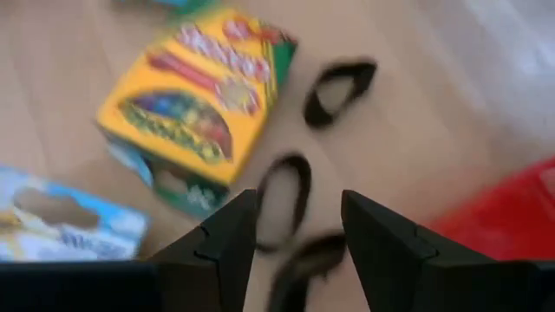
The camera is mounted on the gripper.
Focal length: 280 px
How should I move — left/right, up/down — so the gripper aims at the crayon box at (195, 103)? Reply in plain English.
0.052 m to the left and 0.030 m up to line up with the crayon box at (195, 103).
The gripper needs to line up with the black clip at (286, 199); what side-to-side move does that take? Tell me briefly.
Around 0.005 m to the left.
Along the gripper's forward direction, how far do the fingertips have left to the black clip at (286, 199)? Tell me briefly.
0.050 m more.
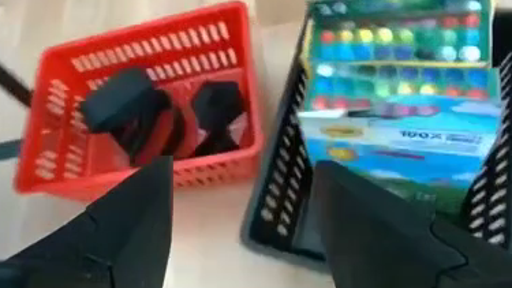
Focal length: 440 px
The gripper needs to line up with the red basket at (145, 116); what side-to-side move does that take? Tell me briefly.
Around 0.047 m to the left.
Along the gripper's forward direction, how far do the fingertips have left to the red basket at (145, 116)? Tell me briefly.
0.183 m more.
